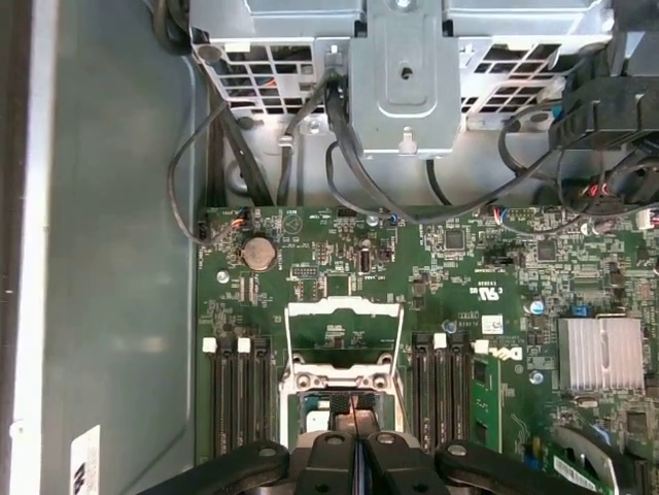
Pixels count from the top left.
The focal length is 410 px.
Going straight from the cpu cover seen at (346,307) to the point at (400,274) covers 3.9cm.
Taking depth into account, the point at (298,323) and the point at (78,283) are 13.6cm apart.
Looking through the camera, the cpu cover seen at (346,307) is about 25.5cm away.
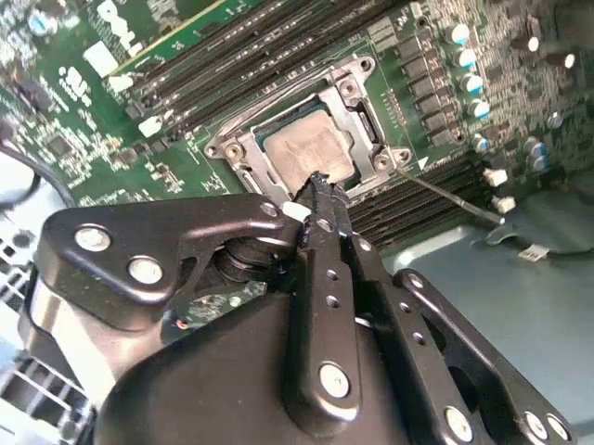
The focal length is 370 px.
Going straight from the thin metal locking lever seen at (448,194) to the point at (53,166) covers 23.4cm.
Taking depth into account, the point at (474,156) and the silvery cpu cover seen at (358,90) are 7.9cm apart.
Looking through the camera, the point at (137,113) is about 18.0cm away.
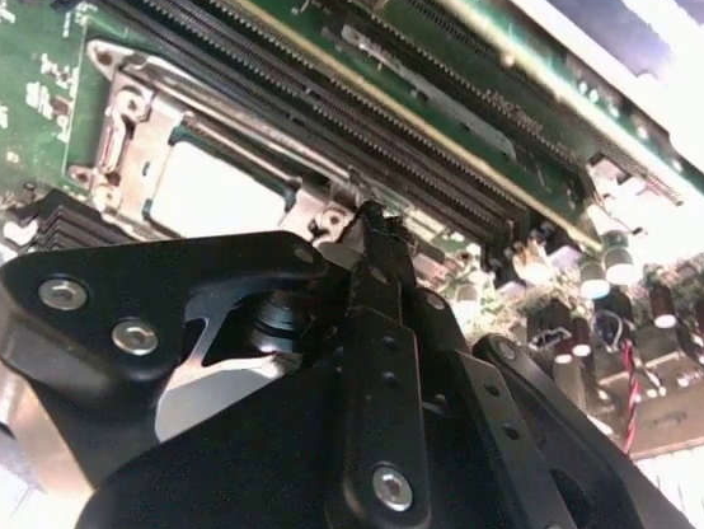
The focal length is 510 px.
Going straight from the point at (543,239) to the point at (620,55) covers 9.6cm.
Taking depth into account, the point at (580,393) and the chip seen at (210,191) are 14.7cm apart.
Looking through the camera, the chip seen at (210,191) is about 16.2cm away.
